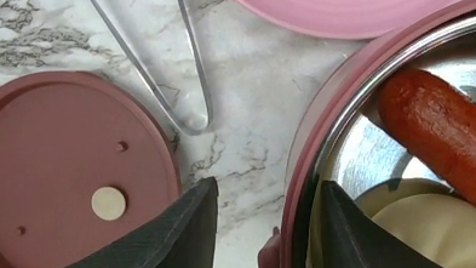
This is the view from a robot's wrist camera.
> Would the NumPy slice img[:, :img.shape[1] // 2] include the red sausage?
No
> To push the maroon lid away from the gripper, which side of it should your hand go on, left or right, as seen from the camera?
Right
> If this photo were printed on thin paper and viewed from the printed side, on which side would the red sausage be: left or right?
Right
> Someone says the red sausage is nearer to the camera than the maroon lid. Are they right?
Yes
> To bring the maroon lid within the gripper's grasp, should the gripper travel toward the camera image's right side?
No
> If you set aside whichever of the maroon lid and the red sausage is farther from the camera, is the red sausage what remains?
Yes
